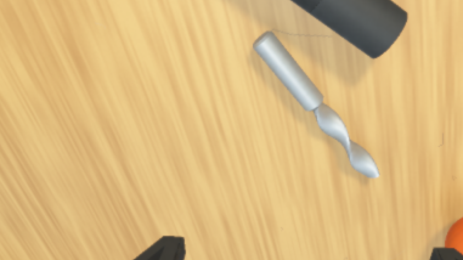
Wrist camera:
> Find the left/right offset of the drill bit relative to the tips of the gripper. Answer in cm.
I need to move sideways to line up with the drill bit, and the move is 0.5 centimeters to the right.
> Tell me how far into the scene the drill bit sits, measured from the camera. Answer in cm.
Along the camera's viewing axis, the drill bit is 19.3 centimeters out.
